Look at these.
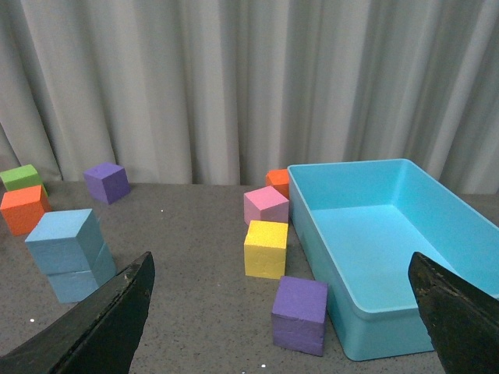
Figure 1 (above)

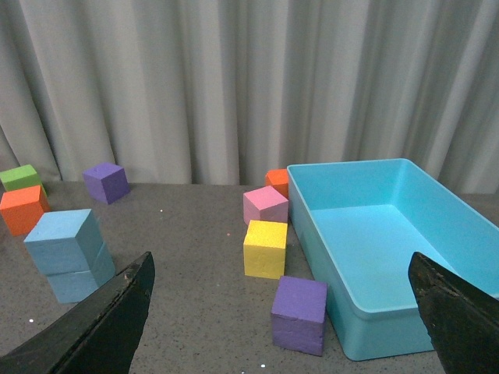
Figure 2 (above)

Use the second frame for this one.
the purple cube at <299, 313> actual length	0.083 m
